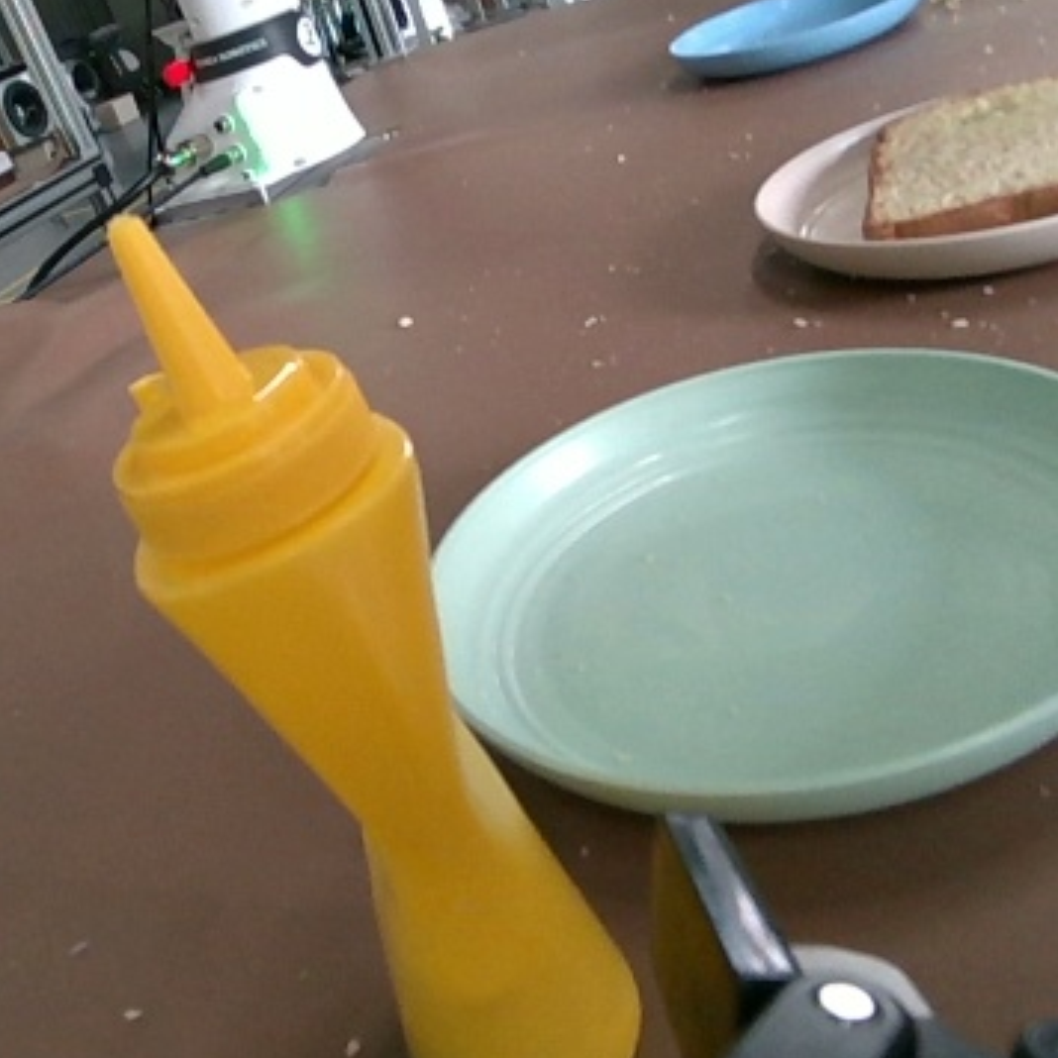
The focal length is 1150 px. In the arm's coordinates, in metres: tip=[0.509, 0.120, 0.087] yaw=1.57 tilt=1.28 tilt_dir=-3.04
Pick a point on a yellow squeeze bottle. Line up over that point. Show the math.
Yellow squeeze bottle: pixel (271, 497)
Going straight down, the gripper lands at: (327, 833)
Offset right in the image ≈ 0.014 m (measured parallel to the ground, though from here the point appears left of the landing spot)
Offset up in the image ≈ -0.002 m
Image right, in the arm's axes = (cos(yaw), sin(yaw)) = (cos(1.57), sin(1.57)) = (0.001, 1.000)
Image up, in the arm's axes = (-sin(yaw), cos(yaw)) = (-1.000, 0.001)
Move = offset right × image right + offset up × image up = 0.014 × (0.001, 1.000) + (-0.002) × (-1.000, 0.001) = (0.002, 0.014) m
Goal = tip + move = (0.509, 0.120) + (0.002, 0.014) = (0.511, 0.134) m
Length of the move = √(0.002² + 0.014²) = 0.014 m
Lined up to begin with (within 0.02 m)? 0.014 < 0.02, so yes
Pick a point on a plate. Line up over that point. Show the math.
Plate: pixel (800, 586)
Going straight down, the gripper lands at: (327, 833)
Offset right in the image ≈ 0.098 m
Offset up in the image ≈ 0.145 m
Image right, in the arm's axes = (cos(yaw), sin(yaw)) = (cos(1.57), sin(1.57)) = (0.001, 1.000)
Image up, in the arm's axes = (-sin(yaw), cos(yaw)) = (-1.000, 0.001)
Move = offset right × image right + offset up × image up = 0.098 × (0.001, 1.000) + 0.145 × (-1.000, 0.001) = (-0.145, 0.098) m
Goal = tip + move = (0.509, 0.120) + (-0.145, 0.098) = (0.364, 0.218) m
Length of the move = √((-0.145)² + 0.098²) = 0.175 m
Lined up to begin with (within 0.02 m)? 0.175 ≥ 0.02, so no
